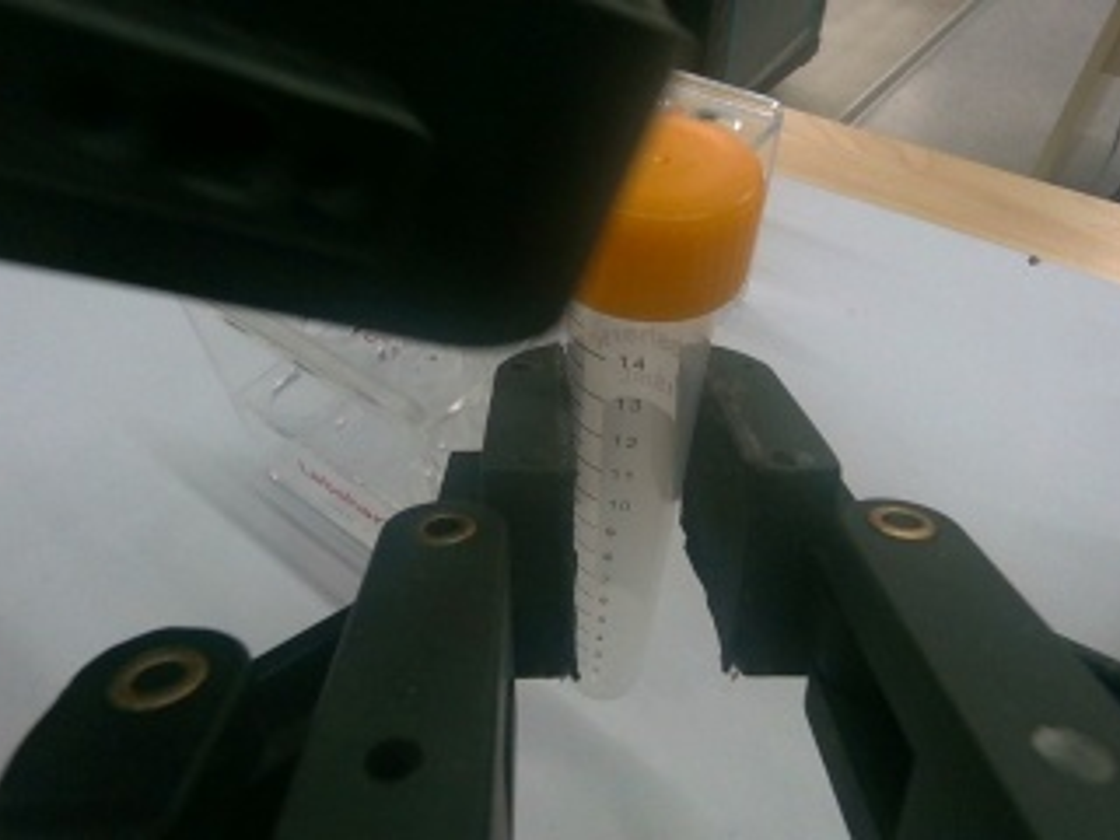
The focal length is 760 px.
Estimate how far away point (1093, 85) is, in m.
1.22
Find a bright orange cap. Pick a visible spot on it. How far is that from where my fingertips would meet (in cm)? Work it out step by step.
Where the fingertips would meet: at (633, 478), depth ≈ 11.2 cm
Bright orange cap: at (670, 267), depth ≈ 6.7 cm
Ahead = object depth - fingertip depth = 6.7 - 11.2 = -4.5 cm
Right of the fingertips ≈ 0.0 cm
Down from the fingertips ≈ -2.2 cm
Straight-line distance = sqrt(ahead^2 + right^2 + down^2) = sqrt((-4.5)^2 + 0.0^2 + (-2.2)^2) = 5.0 cm
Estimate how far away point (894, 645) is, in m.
0.06
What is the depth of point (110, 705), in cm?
5.4
